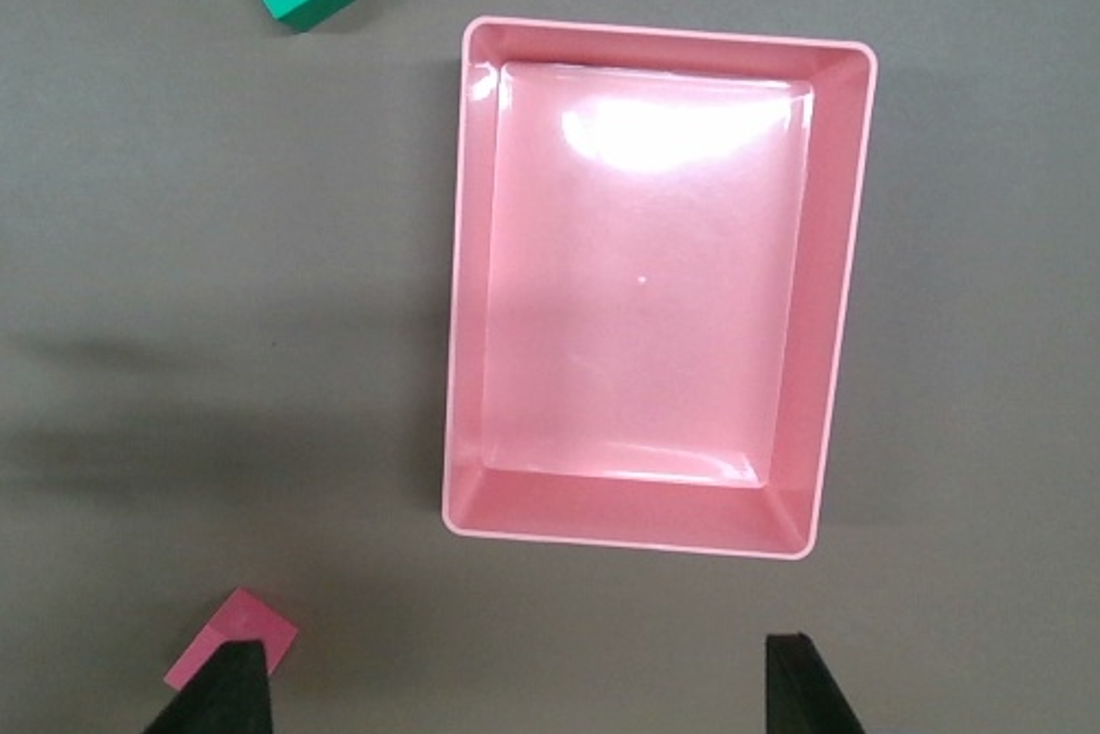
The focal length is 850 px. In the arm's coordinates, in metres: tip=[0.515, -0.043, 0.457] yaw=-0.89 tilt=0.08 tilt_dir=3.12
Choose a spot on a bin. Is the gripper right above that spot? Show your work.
Bin: pixel (460, 284)
Spot straight below the gripper: (585, 309)
Gap right in the picture ≈ -0.078 m
Gap up in the picture ≈ 0.028 m
Picture right, in the arm's axes = (cos(yaw), sin(yaw)) = (cos(-0.89), sin(-0.89)) = (0.629, -0.777)
Picture up, in the arm's axes = (-sin(yaw), cos(yaw)) = (0.777, 0.629)
Move = gap right × picture right + gap up × picture up = -0.078 × (0.629, -0.777) + 0.028 × (0.777, 0.629) = (-0.027, 0.078) m
Target = tip + move = (0.515, -0.043) + (-0.027, 0.078) = (0.488, 0.035) m
Length of the move = √((-0.027)² + 0.078²) = 0.083 m
Lined up (within 0.02 m)? 0.083 ≥ 0.02, so no
